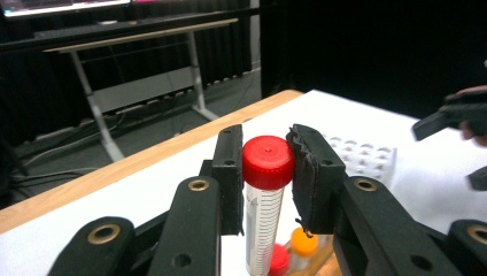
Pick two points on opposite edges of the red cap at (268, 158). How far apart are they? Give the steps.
Real size ~ 2.2 cm
Edge pixels: (268, 136), (268, 190)
Size in the image = 190 - 136 = 54 px
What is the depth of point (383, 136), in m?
0.533
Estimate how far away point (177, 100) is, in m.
2.397
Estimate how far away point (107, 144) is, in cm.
169.3
